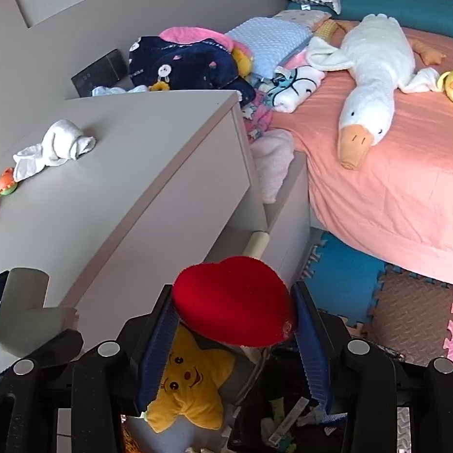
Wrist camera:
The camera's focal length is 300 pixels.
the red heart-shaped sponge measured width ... 0.041 m.
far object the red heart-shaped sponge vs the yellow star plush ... The yellow star plush.
